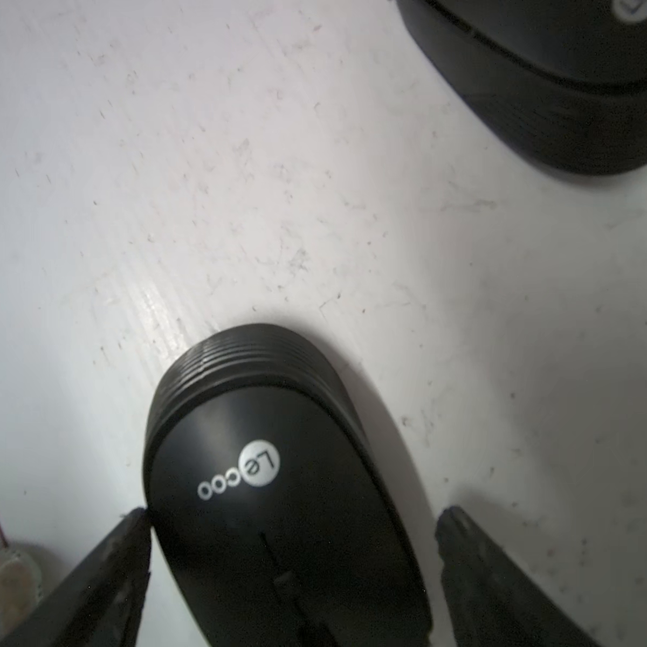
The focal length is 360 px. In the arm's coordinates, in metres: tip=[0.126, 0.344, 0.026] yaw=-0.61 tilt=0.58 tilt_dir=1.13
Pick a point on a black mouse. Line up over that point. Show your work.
Black mouse: at (286, 503)
Spot straight below the gripper: (298, 526)
Offset right in the picture ≈ -0.002 m
Offset up in the picture ≈ 0.010 m
Picture right, in the arm's axes = (cos(yaw), sin(yaw)) = (cos(-0.61), sin(-0.61)) = (0.820, -0.573)
Picture up, in the arm's axes = (-sin(yaw), cos(yaw)) = (0.573, 0.820)
Move = offset right × picture right + offset up × picture up = -0.002 × (0.820, -0.573) + 0.010 × (0.573, 0.820) = (0.004, 0.009) m
Goal = tip + move = (0.126, 0.344) + (0.004, 0.009) = (0.130, 0.353) m
Distance to move = √(0.004² + 0.009²) = 0.010 m
Lined up before moving (within 0.02 m)? 0.010 < 0.02, so yes
